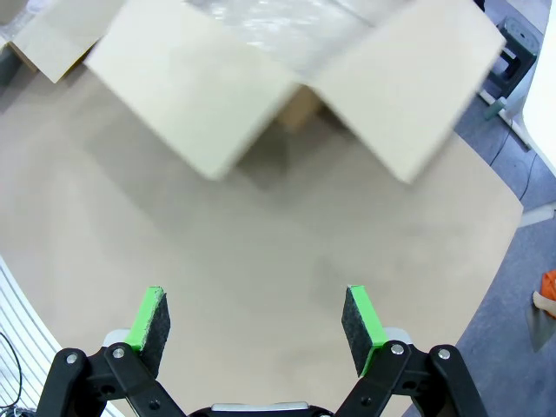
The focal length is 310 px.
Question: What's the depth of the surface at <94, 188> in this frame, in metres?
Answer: 0.366 metres, roughly.

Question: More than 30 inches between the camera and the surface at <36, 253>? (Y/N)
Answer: N

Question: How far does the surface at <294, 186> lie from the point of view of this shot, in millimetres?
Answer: It's 380 millimetres away.

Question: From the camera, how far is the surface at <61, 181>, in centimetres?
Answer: About 36.5 centimetres from the camera.

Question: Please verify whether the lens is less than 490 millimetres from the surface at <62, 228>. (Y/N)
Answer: Y

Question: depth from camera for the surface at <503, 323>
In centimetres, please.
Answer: Approximately 119.2 centimetres.

